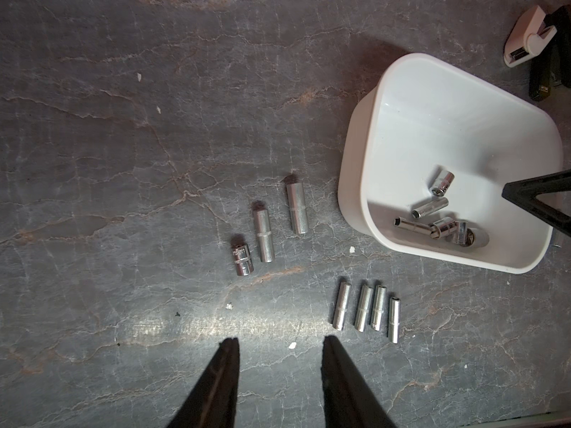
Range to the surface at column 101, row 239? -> 200 mm.
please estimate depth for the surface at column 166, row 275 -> 216 mm.
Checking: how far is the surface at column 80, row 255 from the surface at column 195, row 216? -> 95 mm.
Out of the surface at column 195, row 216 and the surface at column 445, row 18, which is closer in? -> The surface at column 195, row 216.
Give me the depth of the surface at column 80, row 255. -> 196 mm.
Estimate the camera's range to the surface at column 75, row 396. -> 198 mm.
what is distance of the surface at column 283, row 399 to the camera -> 254 mm.
